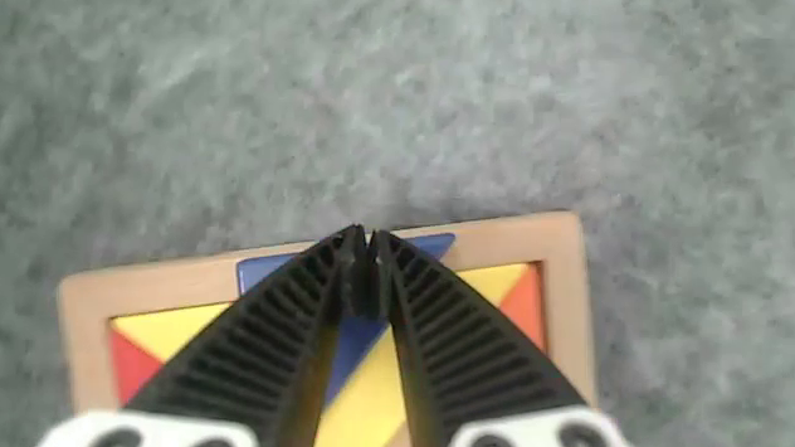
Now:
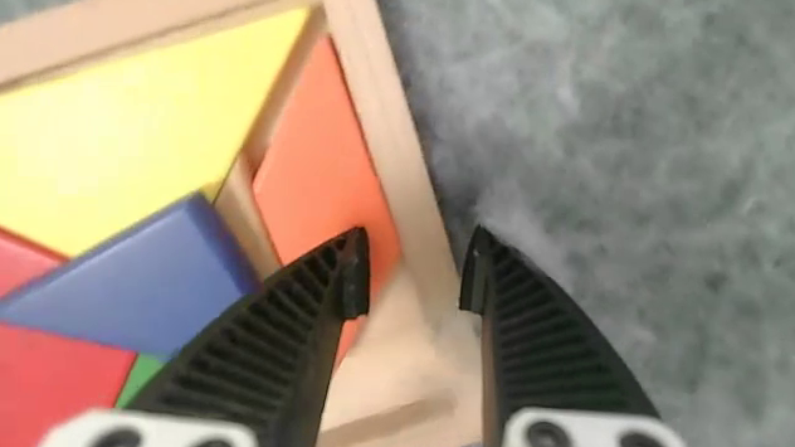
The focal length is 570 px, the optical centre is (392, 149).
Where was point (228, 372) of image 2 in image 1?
on the gripper
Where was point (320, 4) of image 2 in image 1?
[539, 261]
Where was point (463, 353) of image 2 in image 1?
out of view
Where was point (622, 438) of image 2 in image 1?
on the gripper
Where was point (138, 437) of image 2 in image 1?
on the gripper
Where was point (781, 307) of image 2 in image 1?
out of view
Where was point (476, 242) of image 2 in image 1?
on the gripper
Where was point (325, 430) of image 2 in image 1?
out of view
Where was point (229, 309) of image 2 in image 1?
on the gripper
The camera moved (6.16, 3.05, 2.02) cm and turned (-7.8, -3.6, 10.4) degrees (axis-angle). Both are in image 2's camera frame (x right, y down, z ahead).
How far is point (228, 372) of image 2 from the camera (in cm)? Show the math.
Match in image 1: it moves with the camera, so can't triangulate
Estimated depth ≈ 8.6 cm
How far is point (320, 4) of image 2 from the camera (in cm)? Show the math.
Match in image 1: (539, 261)
Lens distortion: small
With the camera's turn undone = (539, 261) rotated by (7.8, 3.6, -10.4) degrees = (586, 152)
Shift in x = 586 - 320 = 266 px
Pixels from centre = 586 - 392 = 194 px
Depth = (focal length * move right - pixels from centre * move ahead) / shift = (570 * 6.16 - 194 * 2.02) / 266 = (3511.2 - 391.88) / 266 = 3119.32 / 266 = 11.7 cm
